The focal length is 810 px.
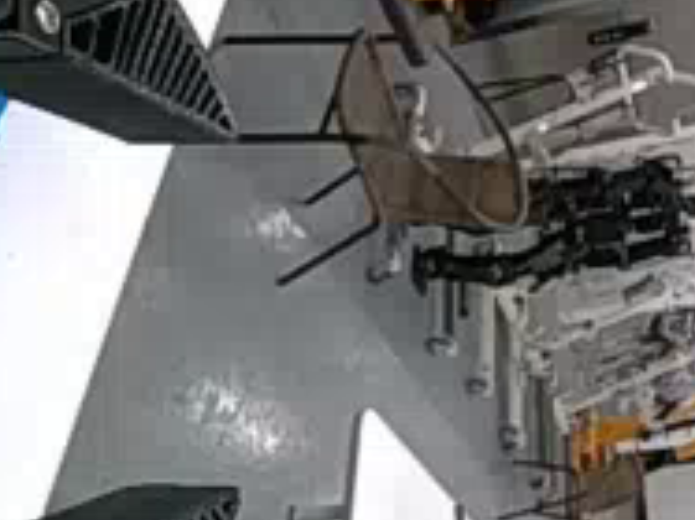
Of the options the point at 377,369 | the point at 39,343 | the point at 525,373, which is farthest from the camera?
the point at 525,373

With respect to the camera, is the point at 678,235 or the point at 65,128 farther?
the point at 678,235

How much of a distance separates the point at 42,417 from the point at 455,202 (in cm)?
155.0

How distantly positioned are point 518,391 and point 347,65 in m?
3.11

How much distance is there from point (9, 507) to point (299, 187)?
2249 millimetres

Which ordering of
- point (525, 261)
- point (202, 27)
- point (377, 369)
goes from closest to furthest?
1. point (202, 27)
2. point (377, 369)
3. point (525, 261)

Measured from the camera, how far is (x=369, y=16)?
3.60 meters

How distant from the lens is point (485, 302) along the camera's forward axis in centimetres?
439.9

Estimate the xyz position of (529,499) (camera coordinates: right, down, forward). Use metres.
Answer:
(1.105, 1.462, 4.738)

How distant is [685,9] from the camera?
490.5cm

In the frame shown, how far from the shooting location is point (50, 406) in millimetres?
575

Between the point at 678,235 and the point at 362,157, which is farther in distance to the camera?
the point at 678,235

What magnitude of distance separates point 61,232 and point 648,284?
16.050ft

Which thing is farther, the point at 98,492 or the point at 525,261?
the point at 525,261

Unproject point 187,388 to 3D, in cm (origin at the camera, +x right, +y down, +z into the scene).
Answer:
(-36.9, 31.0, 202.4)

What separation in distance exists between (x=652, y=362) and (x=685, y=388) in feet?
1.07

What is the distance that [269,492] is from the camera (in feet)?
7.35

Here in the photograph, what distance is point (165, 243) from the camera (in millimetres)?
2062

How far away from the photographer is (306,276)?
2681mm

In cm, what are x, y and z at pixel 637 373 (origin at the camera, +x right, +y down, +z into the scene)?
(177.5, 69.3, 470.5)

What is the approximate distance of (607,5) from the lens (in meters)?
5.02

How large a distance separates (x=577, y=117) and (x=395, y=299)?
4.130ft

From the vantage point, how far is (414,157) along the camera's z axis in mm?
1985
